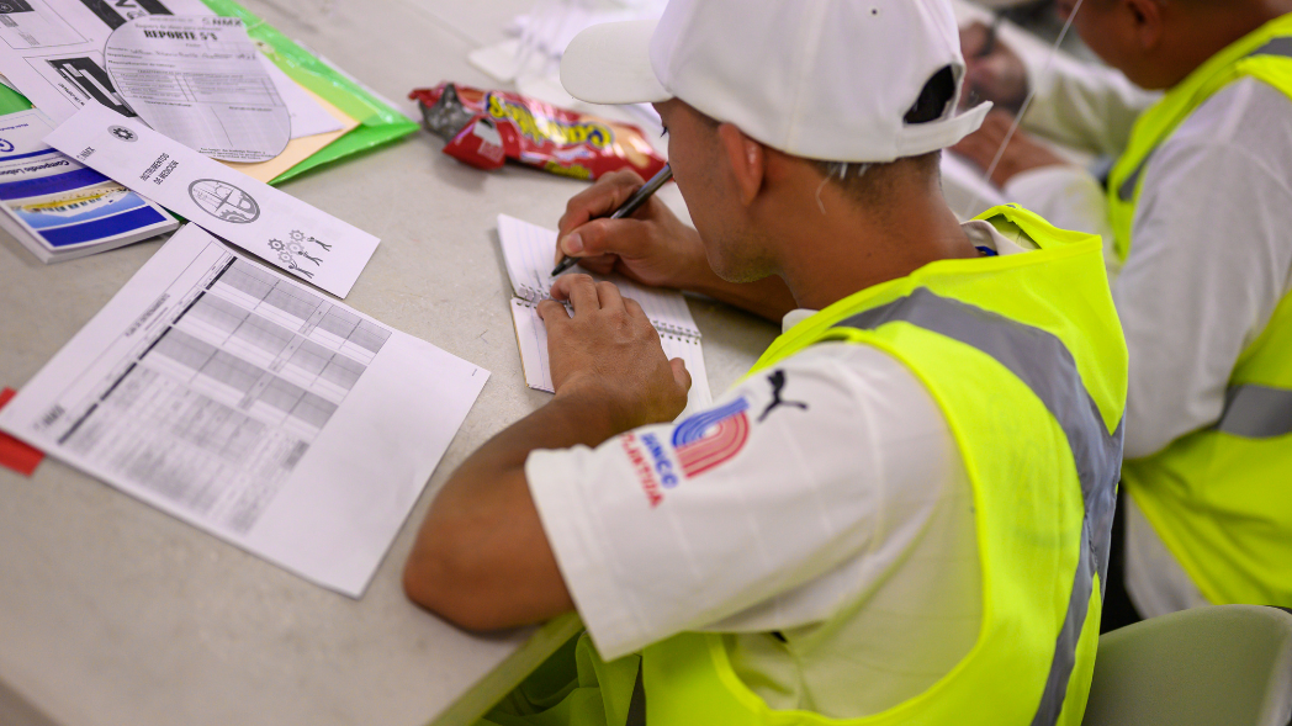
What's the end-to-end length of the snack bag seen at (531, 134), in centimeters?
That's around 22.4 centimeters.
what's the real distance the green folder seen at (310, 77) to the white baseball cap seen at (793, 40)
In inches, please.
They're about 19.0 inches apart.
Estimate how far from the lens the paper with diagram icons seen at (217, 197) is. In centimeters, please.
Around 99.8 centimeters.
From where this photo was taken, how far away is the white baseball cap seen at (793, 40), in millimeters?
Maybe 875 millimeters.
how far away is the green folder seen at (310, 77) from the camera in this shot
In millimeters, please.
Close to 1160 millimeters.
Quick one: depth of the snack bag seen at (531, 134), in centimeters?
Close to 119.8 centimeters.
